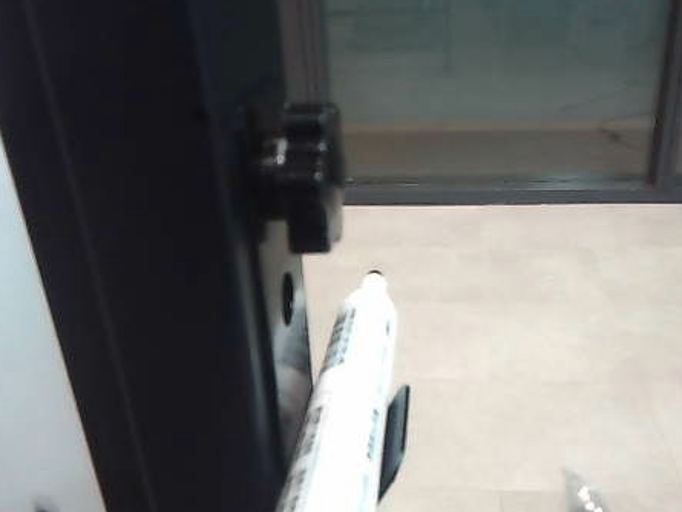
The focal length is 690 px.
Question: Does the slim white pen located at <331, 472> lie farther from the camera than point <434, 89>? (yes/no)
Answer: No.

Question: Looking at this photo, what's the depth of point <655, 304>? Roughly is fine. Spell it out.
Answer: One hundred sixty-five centimetres.

Question: Can you tell me which is farther away, point <230, 75> or point <570, 115>?
Answer: Point <570, 115>.

Question: Tell me the distance from the viewpoint to point <104, 457>. Roughly is fine. Spell it out.
Answer: Twelve centimetres.

Question: Assess if point <123, 379> is at a larger distance from the camera than point <504, 413>. (yes/no)
Answer: No.

